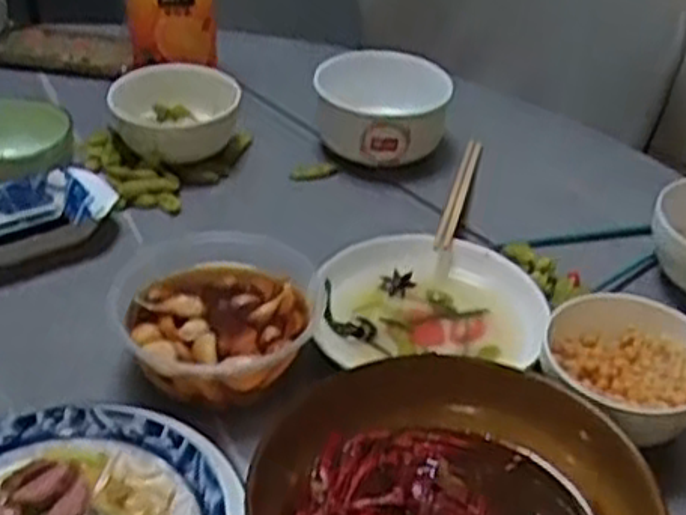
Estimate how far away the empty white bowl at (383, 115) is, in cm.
93.1
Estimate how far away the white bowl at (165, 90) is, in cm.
88.7
